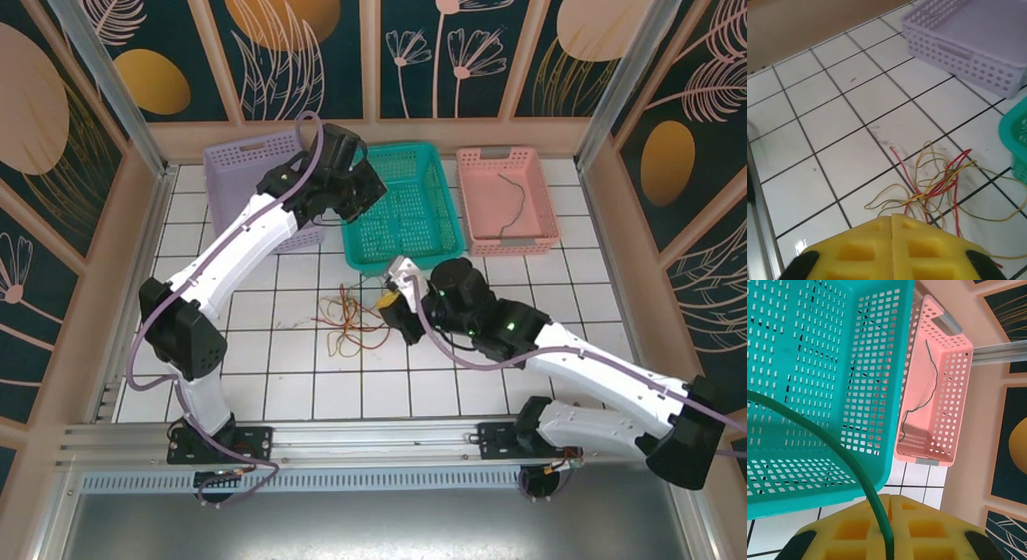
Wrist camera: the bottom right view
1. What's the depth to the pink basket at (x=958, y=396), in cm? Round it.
54 centimetres.
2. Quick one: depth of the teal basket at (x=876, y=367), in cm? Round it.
35 centimetres.
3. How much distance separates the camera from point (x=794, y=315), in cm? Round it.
32 centimetres.
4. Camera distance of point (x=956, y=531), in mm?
63 millimetres.
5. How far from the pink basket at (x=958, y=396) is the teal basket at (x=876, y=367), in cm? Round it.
27 centimetres.
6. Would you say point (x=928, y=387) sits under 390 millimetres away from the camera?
No.
